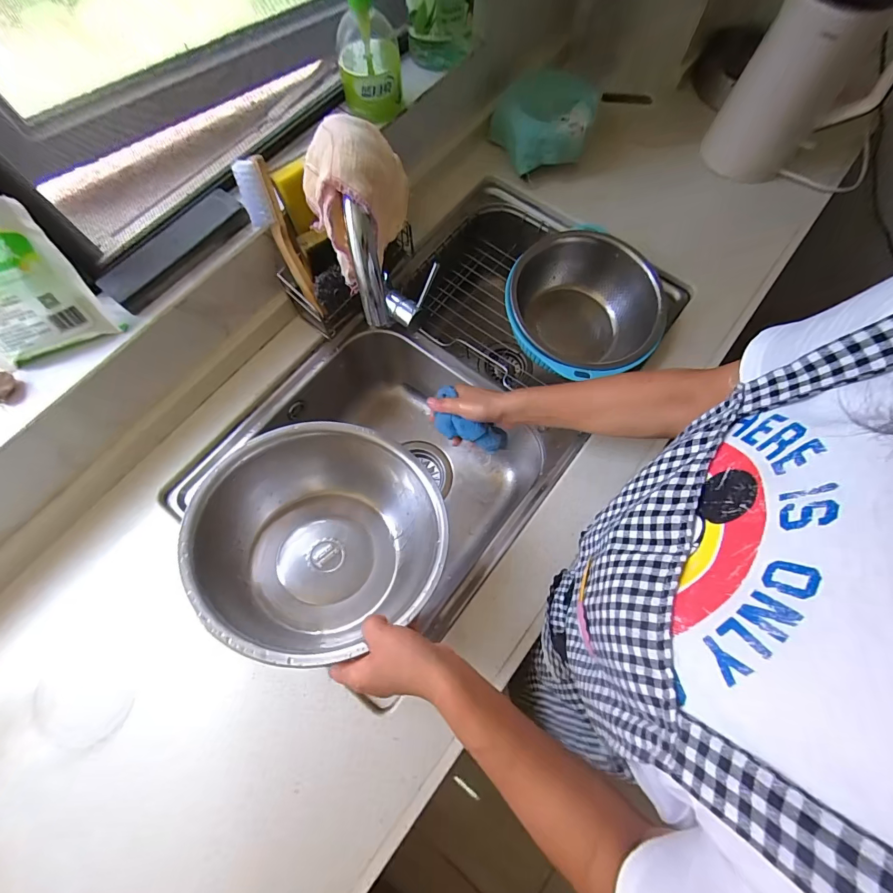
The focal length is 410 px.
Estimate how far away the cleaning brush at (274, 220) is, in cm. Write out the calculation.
Edges: (252, 156), (321, 317)
Actual size across the line of sight: about 23.0 cm
Apparent size = sqrt((321 - 252)^2 + (317 - 156)^2) = 175 px
Distance from the camera = focal length * actual size / apparent size = 410 * 23.0 / 175 = 53.9 cm
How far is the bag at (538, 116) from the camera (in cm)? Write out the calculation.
Edges: (490, 118), (594, 118)
Actual size across the line of sight: about 18.9 cm
Apparent size = 594 - 490 = 104 px
Distance from the camera = focal length * actual size / apparent size = 410 * 18.9 / 104 = 74.5 cm
